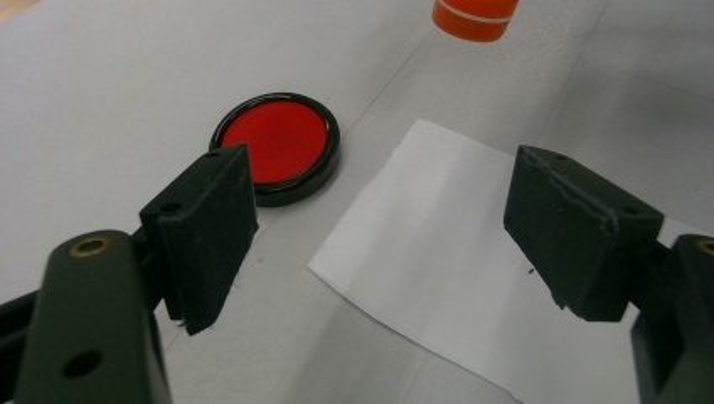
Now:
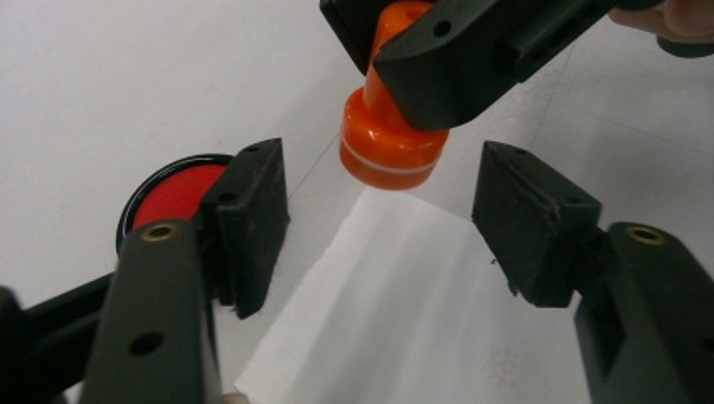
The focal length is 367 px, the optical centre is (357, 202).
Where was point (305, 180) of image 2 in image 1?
[364, 118]
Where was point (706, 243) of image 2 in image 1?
out of view
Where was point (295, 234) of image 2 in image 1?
[357, 159]
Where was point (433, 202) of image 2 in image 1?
[473, 136]
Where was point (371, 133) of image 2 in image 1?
moved
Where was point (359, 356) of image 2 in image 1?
[413, 248]
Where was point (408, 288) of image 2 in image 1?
[453, 201]
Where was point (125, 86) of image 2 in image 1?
[205, 44]
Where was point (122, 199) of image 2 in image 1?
[210, 131]
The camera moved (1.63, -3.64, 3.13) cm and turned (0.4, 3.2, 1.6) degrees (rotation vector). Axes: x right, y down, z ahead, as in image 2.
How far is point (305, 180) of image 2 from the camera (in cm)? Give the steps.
Same point in image 1: (364, 118)
Lens distortion: small
Without the rotation = (364, 118) rotated by (-0.4, -3.2, -1.6) degrees = (341, 121)
Shift in y = 121 - 180 = -59 px
Pixels from centre = 121 - 202 = -81 px
Depth = (focal length * move down - pixels from centre * move ahead) / shift = (367 * (-3.64) - (-81) * 3.13) / (-59) = (-1335.88 - (-253.53)) / (-59) = -1082.35 / (-59) = 18.3 cm
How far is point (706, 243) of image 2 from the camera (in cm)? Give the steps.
Same point in image 1: out of view, so can't triangulate
Depth: about 15.9 cm
